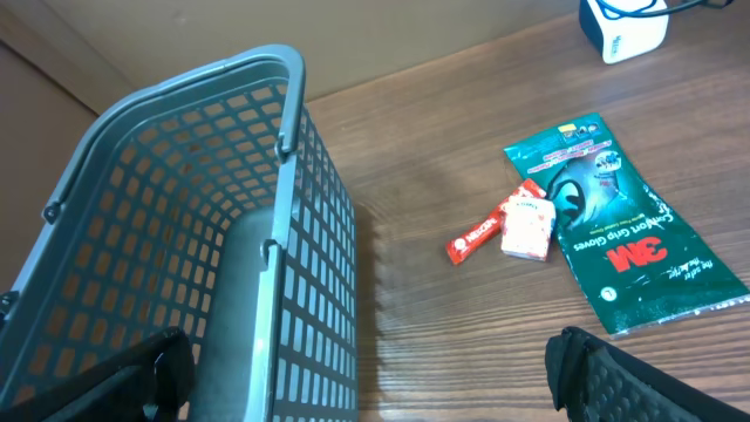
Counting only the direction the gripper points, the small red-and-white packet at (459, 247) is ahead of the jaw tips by 37.1 cm.
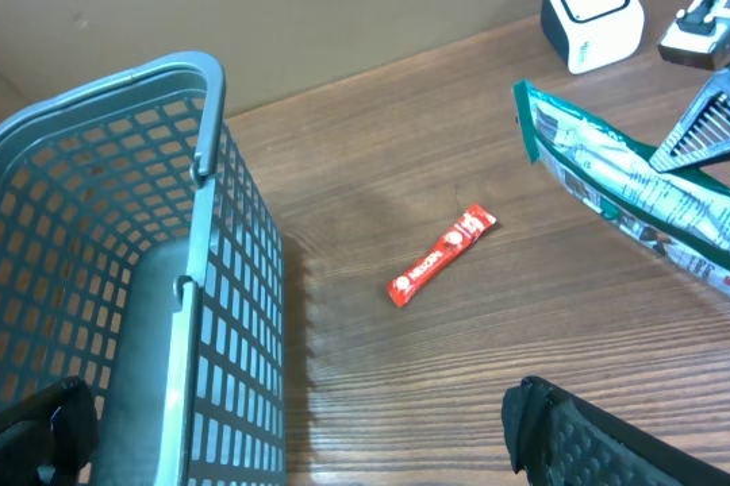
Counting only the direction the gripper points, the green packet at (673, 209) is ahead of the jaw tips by 27.8 cm.
